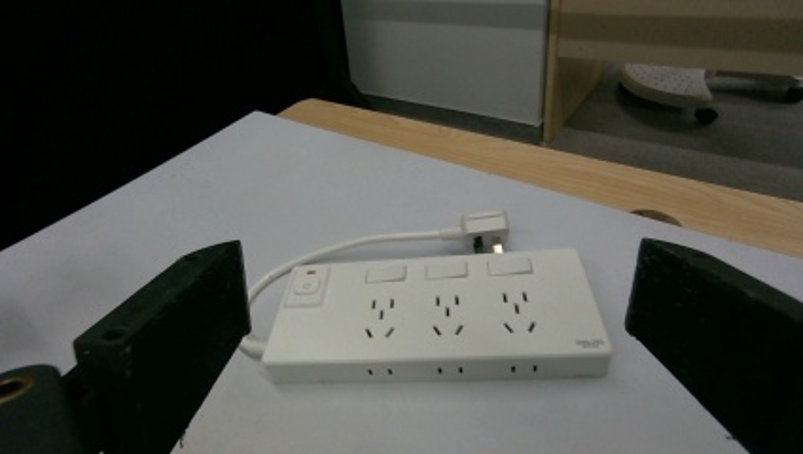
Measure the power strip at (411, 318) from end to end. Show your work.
Real size ~ 20.9 cm
Edges: (276, 324), (597, 312)
Apparent size = sqrt((597 - 276)**2 + (324 - 312)**2) = 321 px
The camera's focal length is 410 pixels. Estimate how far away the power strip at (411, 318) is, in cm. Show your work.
Distance = focal length * real size / apparent size = 410 * 20.9 / 321 = 26.7 cm
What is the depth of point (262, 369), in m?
0.29
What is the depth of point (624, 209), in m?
0.38
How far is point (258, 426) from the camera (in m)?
0.26
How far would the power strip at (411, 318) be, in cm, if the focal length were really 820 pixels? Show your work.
Distance = focal length * real size / apparent size = 820 * 20.9 / 321 = 53.4 cm
